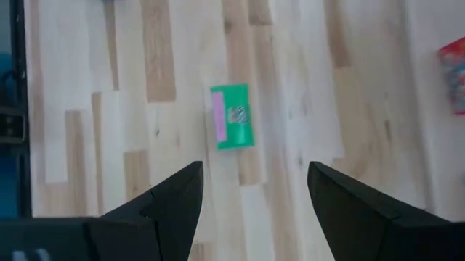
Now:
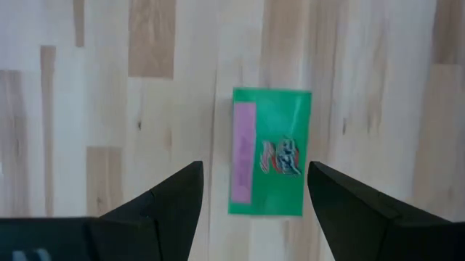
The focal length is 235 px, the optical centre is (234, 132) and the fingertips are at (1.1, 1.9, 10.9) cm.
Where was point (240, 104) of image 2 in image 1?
[215, 93]
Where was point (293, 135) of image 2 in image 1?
[243, 103]
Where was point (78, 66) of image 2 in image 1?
[116, 102]
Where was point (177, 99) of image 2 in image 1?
[181, 113]
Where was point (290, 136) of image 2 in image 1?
[242, 103]
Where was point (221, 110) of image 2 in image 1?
[209, 115]
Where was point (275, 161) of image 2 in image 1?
[235, 116]
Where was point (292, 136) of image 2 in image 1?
[242, 103]
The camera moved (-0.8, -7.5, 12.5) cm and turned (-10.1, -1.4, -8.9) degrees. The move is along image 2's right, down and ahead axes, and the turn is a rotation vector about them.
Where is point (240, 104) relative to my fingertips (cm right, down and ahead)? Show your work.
In image 1: (215, 93)
Lens distortion: small
Without the rotation = (215, 93) rotated by (10.1, 1.4, 8.9) degrees = (230, 47)
Shift in y = 47 - 104 = -57 px
Pixels from centre = 47 - 132 = -85 px
Depth = (focal length * move down - pixels from centre * move ahead) / shift = (235 * (-7.5) - (-85) * 12.5) / (-57) = (-1762.5 - (-1062.5)) / (-57) = -700 / (-57) = 12.3 cm
Right of the camera = (x - centre x) * depth / focal length = (240 - 234) * 12.3 / 235 = 0.3 cm
Down from the camera = (y - centre y) * depth / focal length = (104 - 132) * 12.3 / 235 = -1.5 cm
From the fingertips = (right, down, depth) - fingertips = (0.3, -1.5, 12.3) - (1.1, 1.9, 10.9) = (-0.8, -3.4, 1.4) cm
Would closing now pinch that exact spot? no
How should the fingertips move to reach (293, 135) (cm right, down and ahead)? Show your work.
In image 1: (243, 103)
Lens distortion: small
Without the rotation = (243, 103) rotated by (10.1, 1.4, 8.9) degrees = (257, 62)
Shift in y = 62 - 135 = -73 px
Pixels from centre = 62 - 132 = -70 px
Depth = (focal length * move down - pixels from centre * move ahead) / shift = (235 * (-7.5) - (-70) * 12.5) / (-73) = (-1762.5 - (-875)) / (-73) = -887.5 / (-73) = 12.2 cm
Right of the camera = (x - centre x) * depth / focal length = (293 - 234) * 12.2 / 235 = 3.1 cm
Down from the camera = (y - centre y) * depth / focal length = (135 - 132) * 12.2 / 235 = 0.2 cm
From the fingertips = (right, down, depth) - fingertips = (3.1, 0.2, 12.2) - (1.1, 1.9, 10.9) = (2.0, -1.7, 1.3) cm
Would closing now pinch that exact spot? no
